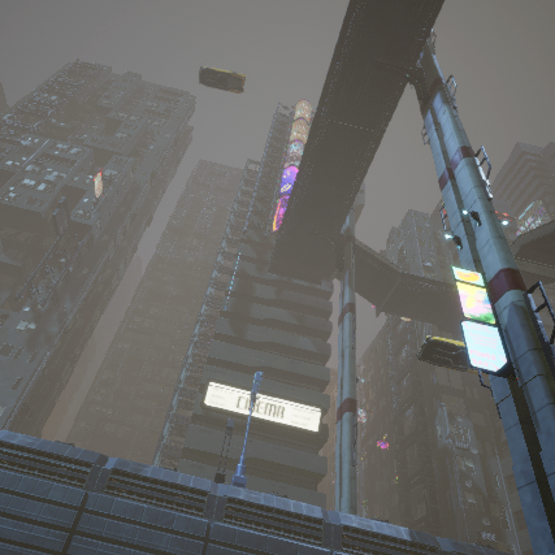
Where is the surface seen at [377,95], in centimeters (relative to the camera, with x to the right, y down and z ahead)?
(737, -1364, 3382)

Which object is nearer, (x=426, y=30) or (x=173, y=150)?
(x=426, y=30)

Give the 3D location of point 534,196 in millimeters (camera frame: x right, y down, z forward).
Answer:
(48238, -14792, 86279)

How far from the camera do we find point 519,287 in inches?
598

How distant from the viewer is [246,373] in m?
39.8

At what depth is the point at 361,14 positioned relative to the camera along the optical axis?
3051 cm

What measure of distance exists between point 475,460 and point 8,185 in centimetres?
5759

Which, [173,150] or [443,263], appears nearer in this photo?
[443,263]

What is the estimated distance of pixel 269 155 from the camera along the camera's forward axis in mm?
66933

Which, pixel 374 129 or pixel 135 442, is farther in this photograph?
pixel 135 442

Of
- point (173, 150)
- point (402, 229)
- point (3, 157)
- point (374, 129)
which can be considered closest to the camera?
point (374, 129)

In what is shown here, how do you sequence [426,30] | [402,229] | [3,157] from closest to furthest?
[426,30] → [3,157] → [402,229]

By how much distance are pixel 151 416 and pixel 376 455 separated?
32.7m

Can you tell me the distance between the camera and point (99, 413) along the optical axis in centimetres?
5870

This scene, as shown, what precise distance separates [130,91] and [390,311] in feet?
199

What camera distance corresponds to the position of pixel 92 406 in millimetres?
59392

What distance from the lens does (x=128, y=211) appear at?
54154mm

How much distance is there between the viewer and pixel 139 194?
2282 inches

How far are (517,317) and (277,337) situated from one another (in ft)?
96.2

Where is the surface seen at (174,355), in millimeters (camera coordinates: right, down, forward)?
(-17304, 13148, 67236)

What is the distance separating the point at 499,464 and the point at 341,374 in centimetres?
1953

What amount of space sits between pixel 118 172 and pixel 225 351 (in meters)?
30.7

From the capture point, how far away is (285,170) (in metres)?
65.2
